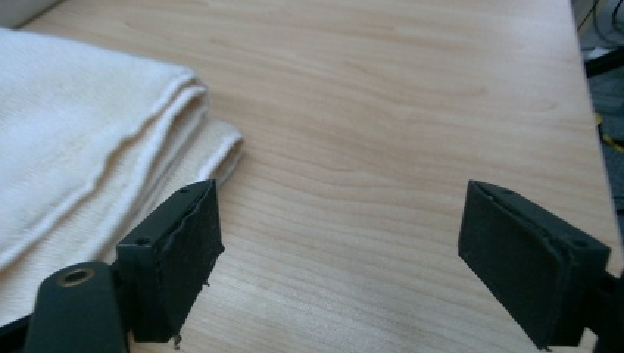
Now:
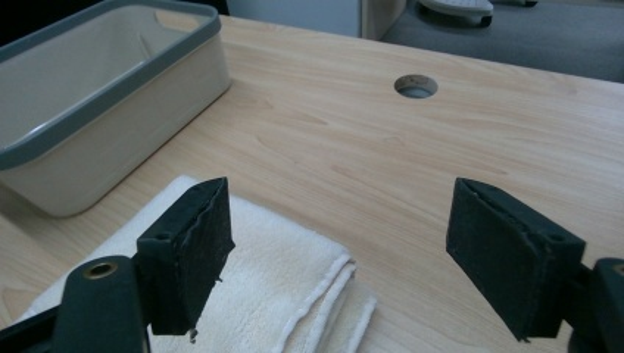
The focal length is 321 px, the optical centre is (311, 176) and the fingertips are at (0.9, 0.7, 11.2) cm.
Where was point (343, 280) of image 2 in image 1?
[185, 98]
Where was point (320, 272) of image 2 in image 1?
[158, 91]
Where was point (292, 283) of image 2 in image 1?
[123, 108]
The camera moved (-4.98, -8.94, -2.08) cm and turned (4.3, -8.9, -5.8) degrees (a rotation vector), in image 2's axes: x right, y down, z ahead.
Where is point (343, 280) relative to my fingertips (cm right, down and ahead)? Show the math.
In image 1: (185, 98)
Lens distortion: small
With the camera's turn undone = (185, 98) rotated by (-4.3, 8.9, 5.8) degrees = (248, 117)
Shift in y = 117 − 280 = -163 px
Pixels from centre = 117 − 176 = -59 px
Depth = (focal length × move down − pixels from centre × move ahead) ÷ shift = (321 × (-8.94) − (-59) × (-2.08)) ÷ (-163) = (-2869.74 − 122.72) ÷ (-163) = -2992.46 ÷ (-163) = 18.4 cm
Right of the camera = (x − centre x) × depth ÷ focal length = (343 − 311) × 18.4 ÷ 321 = 1.8 cm
Down from the camera = (y − centre y) × depth ÷ focal length = (280 − 176) × 18.4 ÷ 321 = 6.0 cm
Offset = (right, down, depth) − fingertips = (1.8, 6.0, 18.4) − (0.9, 0.7, 11.2) = (0.9, 5.3, 7.2) cm
Between the fingers? no
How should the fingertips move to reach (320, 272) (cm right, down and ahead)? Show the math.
In image 1: (158, 91)
Lens distortion: small
With the camera's turn undone = (158, 91) rotated by (-4.3, 8.9, 5.8) degrees = (225, 109)
Shift in y = 109 − 272 = -163 px
Pixels from centre = 109 − 176 = -67 px
Depth = (focal length × move down − pixels from centre × move ahead) ÷ shift = (321 × (-8.94) − (-67) × (-2.08)) ÷ (-163) = (-2869.74 − 139.36) ÷ (-163) = -3009.1 ÷ (-163) = 18.5 cm
Right of the camera = (x − centre x) × depth ÷ focal length = (320 − 311) × 18.5 ÷ 321 = 0.5 cm
Down from the camera = (y − centre y) × depth ÷ focal length = (272 − 176) × 18.5 ÷ 321 = 5.5 cm
Offset = (right, down, depth) − fingertips = (0.5, 5.5, 18.5) − (0.9, 0.7, 11.2) = (-0.4, 4.8, 7.3) cm
Between the fingers? no
